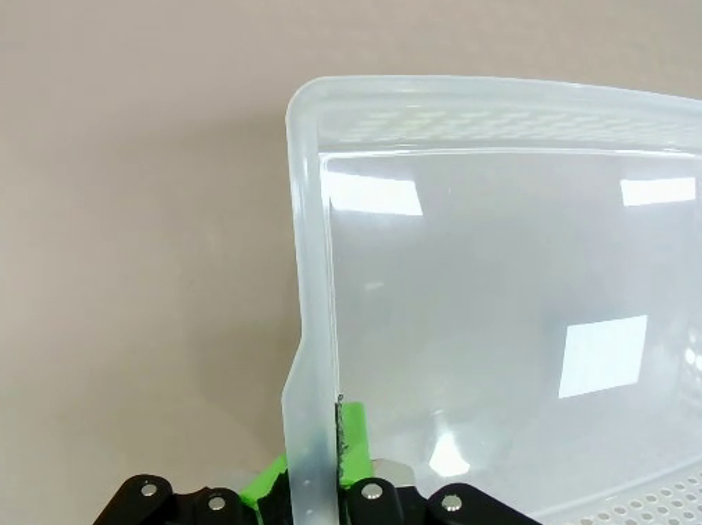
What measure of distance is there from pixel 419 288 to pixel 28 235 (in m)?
0.187

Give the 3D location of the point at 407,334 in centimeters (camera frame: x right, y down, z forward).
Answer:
(2.4, 3.0, 20.7)

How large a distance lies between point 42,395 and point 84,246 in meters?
0.088

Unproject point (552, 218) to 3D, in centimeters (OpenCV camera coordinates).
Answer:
(8.6, -1.9, 20.3)

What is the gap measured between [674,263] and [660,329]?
0.033 m

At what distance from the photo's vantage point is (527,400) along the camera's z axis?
21.6 cm

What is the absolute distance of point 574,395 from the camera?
21.6cm

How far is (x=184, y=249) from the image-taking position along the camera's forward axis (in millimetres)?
220

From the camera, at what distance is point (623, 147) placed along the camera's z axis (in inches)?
7.84

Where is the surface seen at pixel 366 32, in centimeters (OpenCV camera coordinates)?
(0.8, -9.9, 20.3)

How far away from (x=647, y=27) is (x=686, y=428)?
0.214 meters

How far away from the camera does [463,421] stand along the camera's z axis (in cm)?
21.6

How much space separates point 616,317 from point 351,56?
6.59 inches

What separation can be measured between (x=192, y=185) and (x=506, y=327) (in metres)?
0.151

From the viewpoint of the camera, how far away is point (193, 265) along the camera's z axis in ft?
0.725

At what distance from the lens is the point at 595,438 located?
0.221m

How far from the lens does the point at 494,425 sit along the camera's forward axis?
0.217 metres

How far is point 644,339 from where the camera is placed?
0.215 meters
